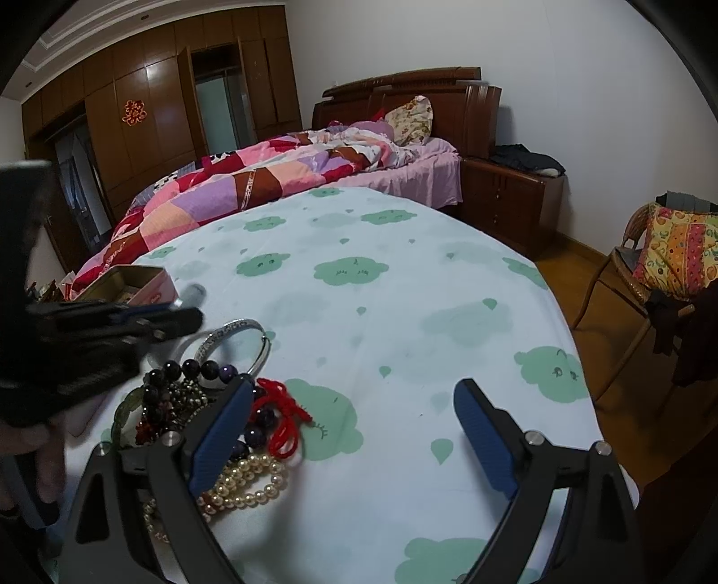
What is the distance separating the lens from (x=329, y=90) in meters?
2.179

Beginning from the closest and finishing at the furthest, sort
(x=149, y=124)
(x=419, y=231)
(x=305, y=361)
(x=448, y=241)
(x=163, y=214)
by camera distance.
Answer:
(x=305, y=361), (x=448, y=241), (x=419, y=231), (x=163, y=214), (x=149, y=124)

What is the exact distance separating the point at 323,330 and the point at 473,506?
155mm

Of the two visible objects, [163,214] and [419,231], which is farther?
[163,214]

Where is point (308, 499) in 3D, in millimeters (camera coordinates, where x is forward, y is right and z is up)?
(110, -20, -94)

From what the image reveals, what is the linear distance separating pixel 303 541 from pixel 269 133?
3722 millimetres

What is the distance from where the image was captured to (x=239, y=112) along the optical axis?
2.765 m

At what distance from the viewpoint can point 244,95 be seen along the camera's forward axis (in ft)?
7.824

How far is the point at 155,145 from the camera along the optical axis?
2135 mm

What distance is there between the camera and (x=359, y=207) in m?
0.379

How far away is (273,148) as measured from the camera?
1.227m

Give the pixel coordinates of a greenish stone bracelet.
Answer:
(124, 407)

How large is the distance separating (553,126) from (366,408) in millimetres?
1801

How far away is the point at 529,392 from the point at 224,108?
447.2cm

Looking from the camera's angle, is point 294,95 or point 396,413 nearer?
point 396,413

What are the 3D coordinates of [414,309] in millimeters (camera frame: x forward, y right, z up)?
(206, 49, -2)

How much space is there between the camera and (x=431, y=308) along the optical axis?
0.664 feet

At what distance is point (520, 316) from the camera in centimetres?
17.3
